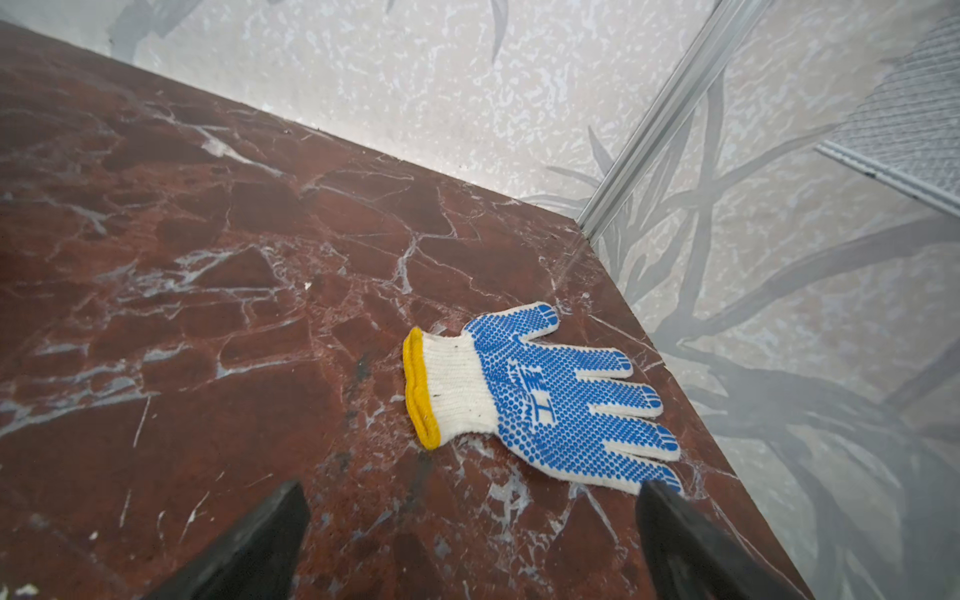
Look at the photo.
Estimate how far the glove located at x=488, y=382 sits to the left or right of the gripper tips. Right 1.5 centimetres.
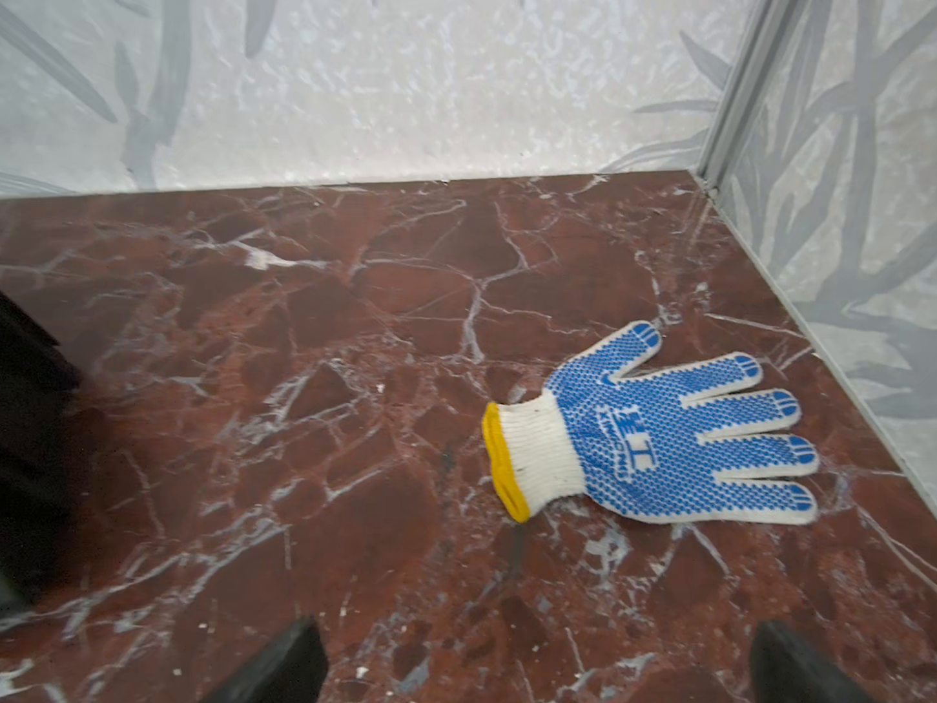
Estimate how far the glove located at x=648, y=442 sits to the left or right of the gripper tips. Right 7.9 centimetres.
